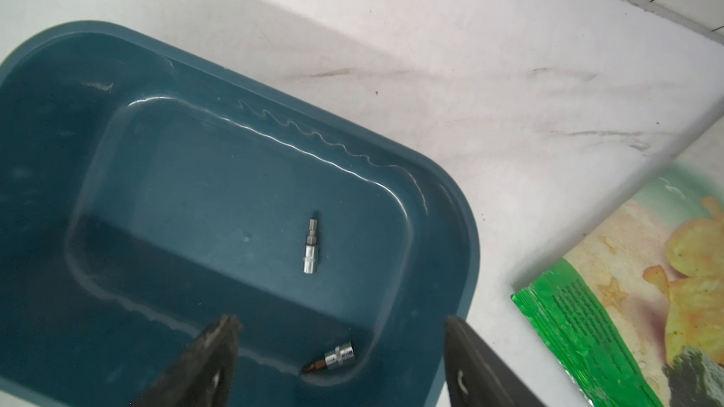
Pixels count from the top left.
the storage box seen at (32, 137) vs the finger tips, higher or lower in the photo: Higher.
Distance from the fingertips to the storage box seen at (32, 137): 191 millimetres.
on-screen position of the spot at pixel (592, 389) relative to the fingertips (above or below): Below.
